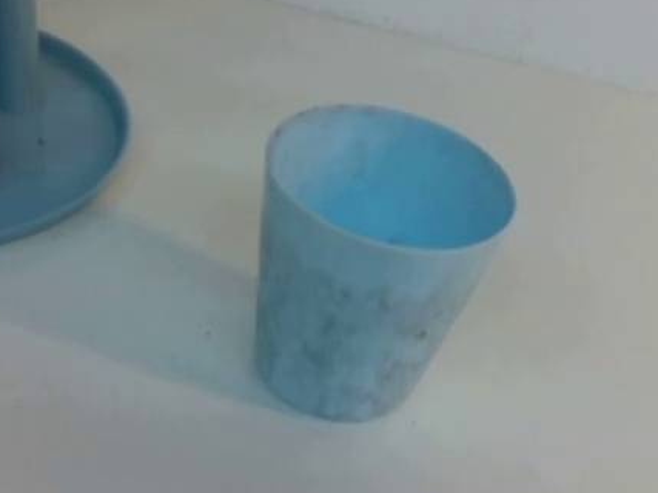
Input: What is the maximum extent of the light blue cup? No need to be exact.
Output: That's around 10 cm.
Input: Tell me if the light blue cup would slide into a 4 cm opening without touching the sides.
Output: no
